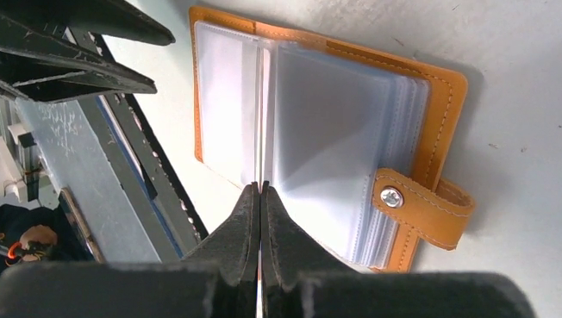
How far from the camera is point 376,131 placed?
0.453 ft

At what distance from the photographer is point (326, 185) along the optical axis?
6.40 inches

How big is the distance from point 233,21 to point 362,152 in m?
0.10

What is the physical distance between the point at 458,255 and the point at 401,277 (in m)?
0.14

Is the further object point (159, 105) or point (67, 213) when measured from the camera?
point (67, 213)

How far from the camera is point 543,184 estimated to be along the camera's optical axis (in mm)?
122

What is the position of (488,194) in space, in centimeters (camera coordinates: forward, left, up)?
(13.6, -7.4, -1.3)

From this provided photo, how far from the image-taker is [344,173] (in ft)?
0.50

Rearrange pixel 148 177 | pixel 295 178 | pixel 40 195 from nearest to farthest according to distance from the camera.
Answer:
pixel 295 178, pixel 148 177, pixel 40 195

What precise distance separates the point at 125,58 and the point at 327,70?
0.22 metres

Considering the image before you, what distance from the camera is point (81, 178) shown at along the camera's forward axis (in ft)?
1.80

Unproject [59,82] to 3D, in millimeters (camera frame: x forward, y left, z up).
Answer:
(219, 135, 47)

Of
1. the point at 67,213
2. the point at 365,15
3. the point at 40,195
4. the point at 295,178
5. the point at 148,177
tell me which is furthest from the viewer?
the point at 40,195

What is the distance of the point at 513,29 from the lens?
0.11m

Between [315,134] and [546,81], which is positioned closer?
[546,81]

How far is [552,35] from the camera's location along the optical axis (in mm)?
106

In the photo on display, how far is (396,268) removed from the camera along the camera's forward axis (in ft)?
0.54

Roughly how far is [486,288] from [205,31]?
0.19 meters

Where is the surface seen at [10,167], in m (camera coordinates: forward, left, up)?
(0.910, 0.690, -0.022)

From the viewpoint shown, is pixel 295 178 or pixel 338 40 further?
pixel 295 178

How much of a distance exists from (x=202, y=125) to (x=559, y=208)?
180mm

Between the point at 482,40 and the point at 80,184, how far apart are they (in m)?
0.60

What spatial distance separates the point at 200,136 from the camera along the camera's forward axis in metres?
0.25
